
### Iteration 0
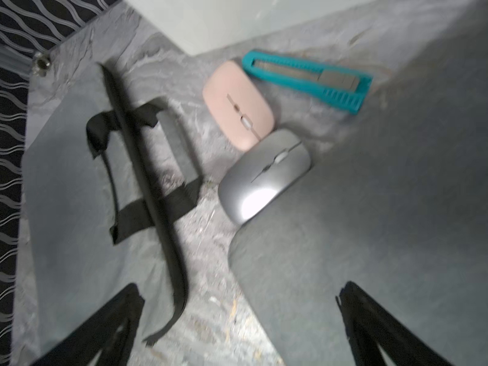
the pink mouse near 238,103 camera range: 214 mm

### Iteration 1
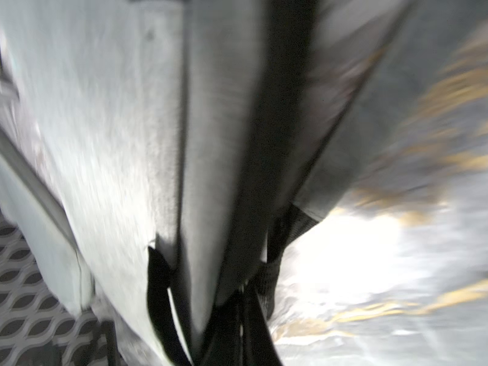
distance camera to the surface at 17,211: 546 mm
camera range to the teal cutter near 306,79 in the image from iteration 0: 199 mm
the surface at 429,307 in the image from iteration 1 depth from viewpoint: 101 mm
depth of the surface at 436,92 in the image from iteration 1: 74 mm
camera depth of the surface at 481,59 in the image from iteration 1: 66 mm
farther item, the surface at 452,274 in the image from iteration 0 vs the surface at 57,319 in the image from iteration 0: the surface at 57,319 in the image from iteration 0
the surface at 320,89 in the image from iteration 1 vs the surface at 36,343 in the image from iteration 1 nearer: the surface at 320,89 in the image from iteration 1
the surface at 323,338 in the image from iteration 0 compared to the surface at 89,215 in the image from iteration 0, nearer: the surface at 323,338 in the image from iteration 0
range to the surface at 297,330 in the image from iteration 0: 169 mm
